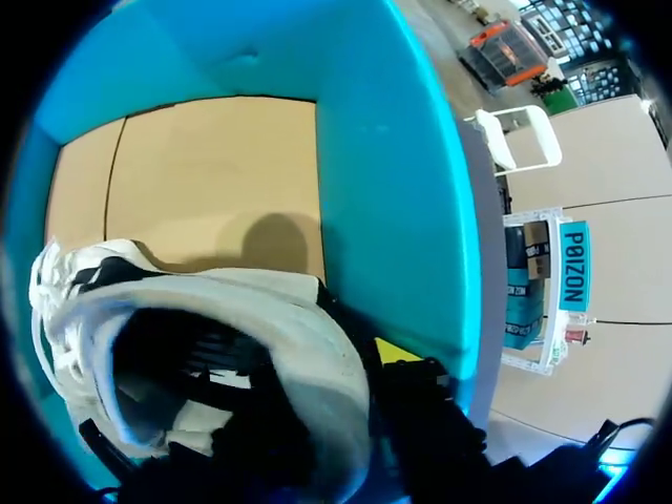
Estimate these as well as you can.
Checking: how far is the surface at x=480, y=189 from my camera right now? Use centimetres. Digits only. 28.1
From the camera, how far is the surface at x=190, y=118? Use centimetres. Digits only. 13.0
Distance from camera: which is greater, the surface at x=295, y=84 or the surface at x=432, y=122? surface at x=295, y=84
